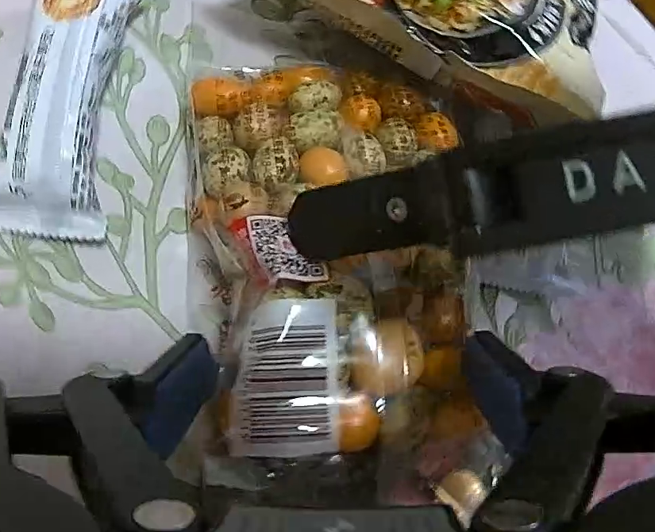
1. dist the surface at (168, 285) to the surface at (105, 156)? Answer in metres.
0.051 metres
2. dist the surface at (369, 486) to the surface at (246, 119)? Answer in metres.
0.114 metres
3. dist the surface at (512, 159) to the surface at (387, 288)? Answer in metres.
0.066 metres
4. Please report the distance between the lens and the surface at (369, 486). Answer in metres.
0.154 metres
